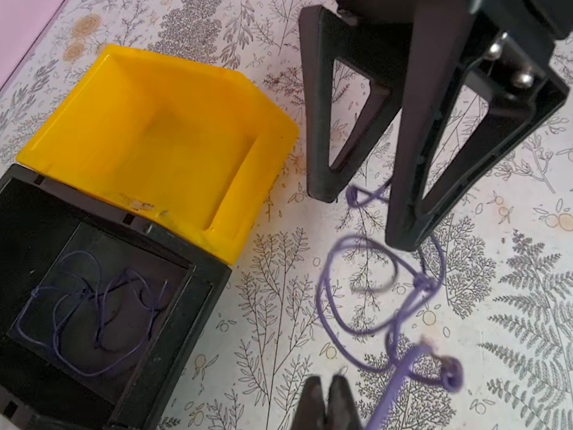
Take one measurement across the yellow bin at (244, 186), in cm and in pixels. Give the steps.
Physical size: about 18.3 cm
Edges: (72, 90), (271, 187)
Size in pixels = sqrt((271 - 72)^2 + (187 - 90)^2) = 221 px
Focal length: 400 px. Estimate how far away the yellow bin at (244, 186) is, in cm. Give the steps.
Distance = focal length * physical size / size in pixels = 400 * 18.3 / 221 = 33.1 cm
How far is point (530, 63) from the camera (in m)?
0.137
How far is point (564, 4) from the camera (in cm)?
12.3
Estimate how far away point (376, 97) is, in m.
0.187
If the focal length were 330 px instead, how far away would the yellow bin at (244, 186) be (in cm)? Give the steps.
Distance = focal length * physical size / size in pixels = 330 * 18.3 / 221 = 27.3 cm
